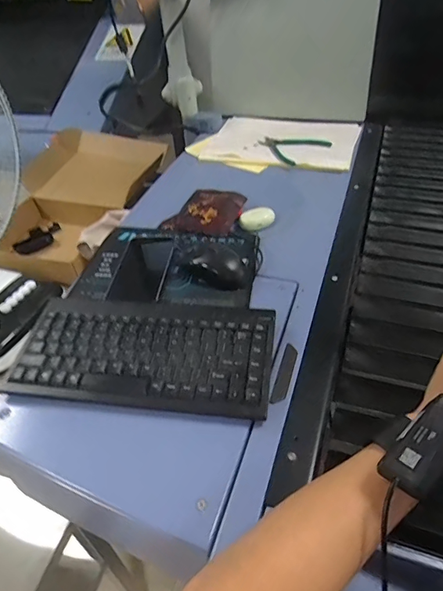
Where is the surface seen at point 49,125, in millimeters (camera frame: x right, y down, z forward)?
(-584, -577, 1434)

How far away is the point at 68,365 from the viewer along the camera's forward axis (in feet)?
1.526

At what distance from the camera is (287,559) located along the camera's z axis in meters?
0.255

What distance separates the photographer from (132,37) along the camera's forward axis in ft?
5.103

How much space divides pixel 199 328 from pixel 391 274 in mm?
280

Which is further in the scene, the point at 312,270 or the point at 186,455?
the point at 312,270

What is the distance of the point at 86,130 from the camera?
4.590 ft

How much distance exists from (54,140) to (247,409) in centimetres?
129.6

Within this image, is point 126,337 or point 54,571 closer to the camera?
point 126,337

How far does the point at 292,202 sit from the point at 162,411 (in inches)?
18.87

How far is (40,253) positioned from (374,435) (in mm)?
999

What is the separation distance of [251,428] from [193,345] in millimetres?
116

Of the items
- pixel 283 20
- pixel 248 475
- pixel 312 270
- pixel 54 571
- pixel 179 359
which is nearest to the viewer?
pixel 248 475

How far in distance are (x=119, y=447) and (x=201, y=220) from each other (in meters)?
0.406

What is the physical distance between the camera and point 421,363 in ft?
1.530

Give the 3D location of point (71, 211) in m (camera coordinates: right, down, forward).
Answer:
(-0.447, -0.248, 1.243)

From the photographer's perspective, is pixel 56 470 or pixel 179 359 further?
pixel 179 359

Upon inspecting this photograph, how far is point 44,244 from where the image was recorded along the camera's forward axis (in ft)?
3.792

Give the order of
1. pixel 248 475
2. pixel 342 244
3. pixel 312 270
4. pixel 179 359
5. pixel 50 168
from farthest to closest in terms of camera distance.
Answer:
pixel 50 168 → pixel 342 244 → pixel 312 270 → pixel 179 359 → pixel 248 475

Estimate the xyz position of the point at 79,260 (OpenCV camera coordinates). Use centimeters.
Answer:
(-34.3, -8.4, 100.2)

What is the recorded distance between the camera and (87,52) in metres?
1.554

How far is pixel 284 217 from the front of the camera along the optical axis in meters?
0.743

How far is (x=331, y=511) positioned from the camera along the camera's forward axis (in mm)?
283
